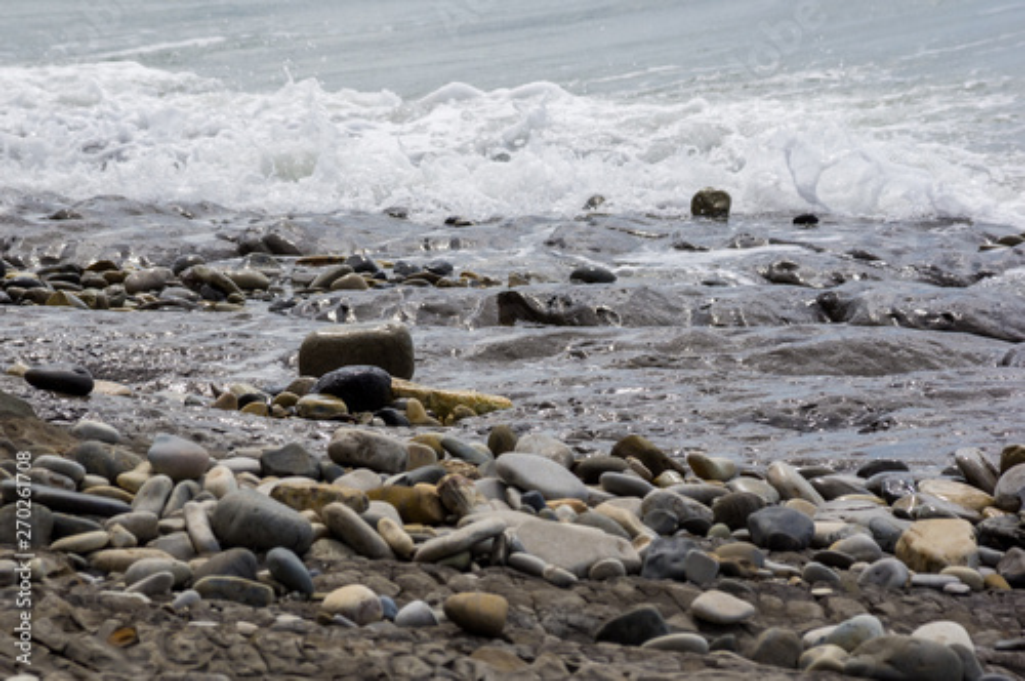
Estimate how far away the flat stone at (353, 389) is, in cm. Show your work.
Opposite edges: (314, 389), (392, 389)
Real span ≈ 28.9 cm
Span in pixels = 392 - 314 = 78 px
Focal length ≈ 2220 px
Distance = focal length · real span / span in pixels = 2220 · 28.9 / 78 = 822.5 cm
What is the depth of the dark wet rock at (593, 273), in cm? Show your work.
Opposite edges: (569, 275), (616, 277)
Real span ≈ 28.8 cm
Span in pixels = √((616 - 569)² + (277 - 275)²) = 47 px
Distance = focal length · real span / span in pixels = 2220 · 28.8 / 47 = 1360.3 cm
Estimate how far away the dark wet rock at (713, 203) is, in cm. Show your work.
Opposite edges: (690, 203), (731, 203)
Real span ≈ 36.4 cm
Span in pixels = 731 - 690 = 41 px
Distance = focal length · real span / span in pixels = 2220 · 36.4 / 41 = 1970.9 cm
